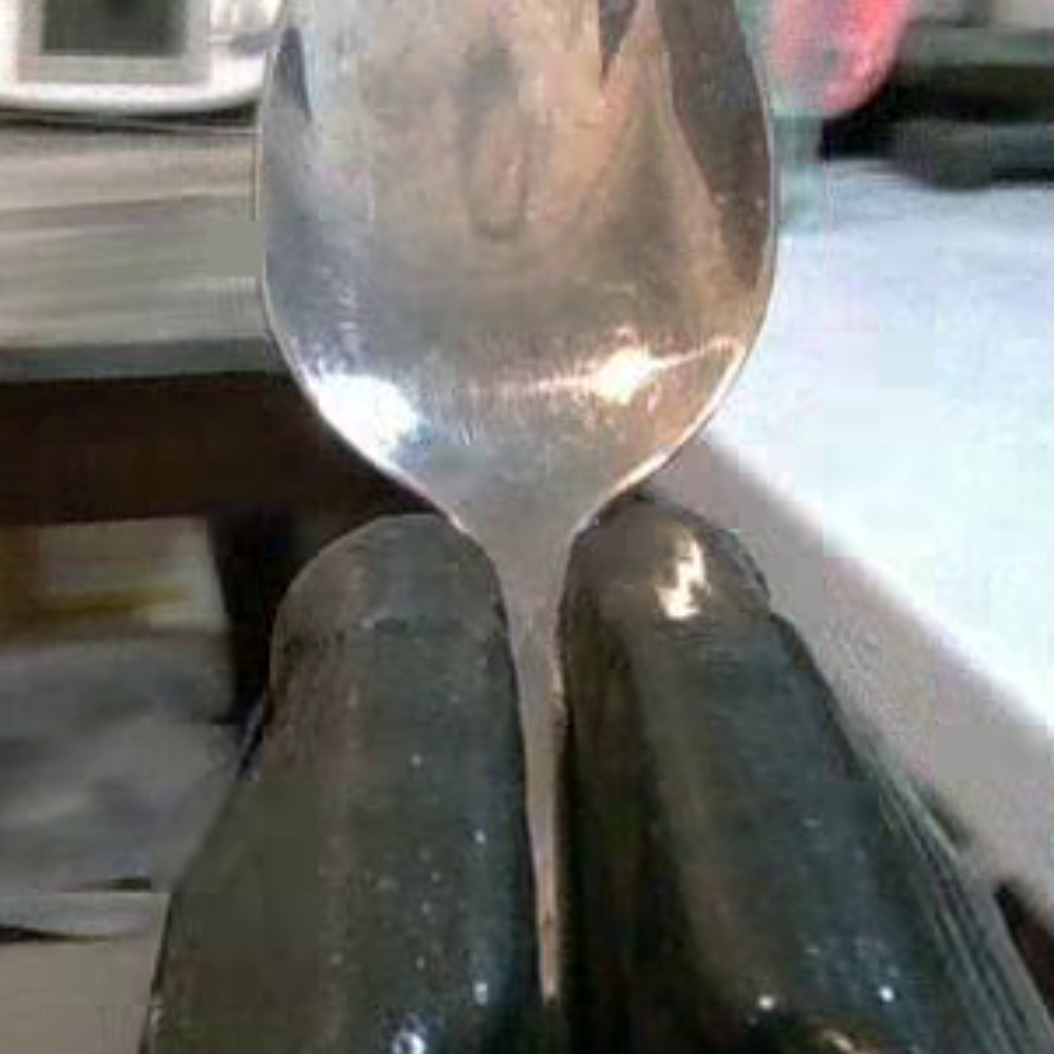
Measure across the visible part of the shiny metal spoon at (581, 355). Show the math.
Physical size ≈ 3.8 cm
Opposite edges: (285, 355), (744, 355)
Apparent size = 744 − 285 = 459 px
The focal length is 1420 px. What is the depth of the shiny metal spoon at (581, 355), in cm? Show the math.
Distance from the camera = focal length × physical size ÷ apparent size = 1420 × 3.8 ÷ 459 = 11.8 cm
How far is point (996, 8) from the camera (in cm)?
95.4
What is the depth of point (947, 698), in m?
0.372
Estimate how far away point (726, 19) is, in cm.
11.7
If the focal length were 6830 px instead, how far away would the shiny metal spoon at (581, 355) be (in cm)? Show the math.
Distance from the camera = focal length × physical size ÷ apparent size = 6830 × 3.8 ÷ 459 = 56.5 cm
